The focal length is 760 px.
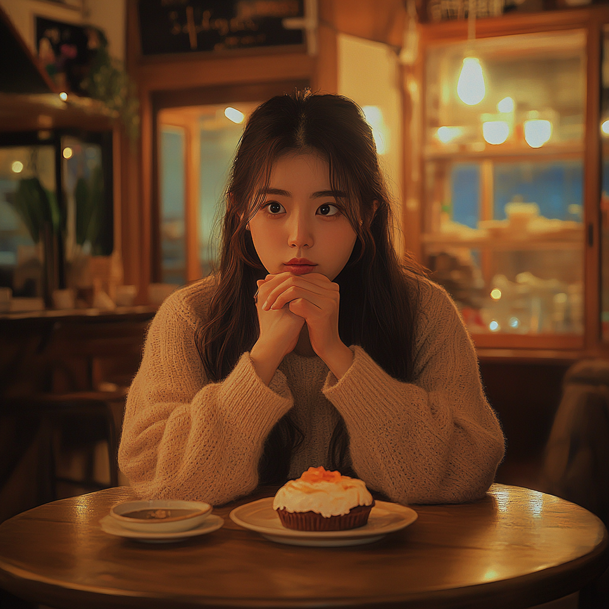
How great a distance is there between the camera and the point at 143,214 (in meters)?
4.80

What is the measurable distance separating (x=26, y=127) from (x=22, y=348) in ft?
4.65

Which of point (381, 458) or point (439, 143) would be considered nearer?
point (381, 458)

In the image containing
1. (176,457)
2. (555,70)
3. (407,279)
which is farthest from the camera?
(555,70)

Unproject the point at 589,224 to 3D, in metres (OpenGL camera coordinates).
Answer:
(1.47, 0.41, -3.92)

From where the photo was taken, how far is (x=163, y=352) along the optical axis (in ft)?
4.75

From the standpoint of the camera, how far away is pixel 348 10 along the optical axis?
3.97 meters

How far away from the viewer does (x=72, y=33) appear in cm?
414

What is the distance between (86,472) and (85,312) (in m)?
0.68

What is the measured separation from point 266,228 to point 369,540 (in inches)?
23.3

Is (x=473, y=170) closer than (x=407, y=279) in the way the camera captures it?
No

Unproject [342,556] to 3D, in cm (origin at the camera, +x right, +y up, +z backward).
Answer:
(5, -31, -95)

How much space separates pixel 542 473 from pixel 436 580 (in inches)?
49.9

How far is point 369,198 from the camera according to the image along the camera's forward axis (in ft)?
4.76

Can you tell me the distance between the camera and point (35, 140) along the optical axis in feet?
12.4

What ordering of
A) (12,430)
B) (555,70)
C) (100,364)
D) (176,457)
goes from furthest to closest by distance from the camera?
(555,70) > (100,364) > (12,430) > (176,457)

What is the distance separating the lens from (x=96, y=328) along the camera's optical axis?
10.5 ft

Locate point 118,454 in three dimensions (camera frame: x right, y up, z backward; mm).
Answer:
(-338, -273, -1385)

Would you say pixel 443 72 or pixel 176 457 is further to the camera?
pixel 443 72

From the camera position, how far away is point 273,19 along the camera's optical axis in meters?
4.36

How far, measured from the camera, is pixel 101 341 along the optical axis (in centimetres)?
325

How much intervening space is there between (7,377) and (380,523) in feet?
6.70

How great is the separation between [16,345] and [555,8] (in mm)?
3114
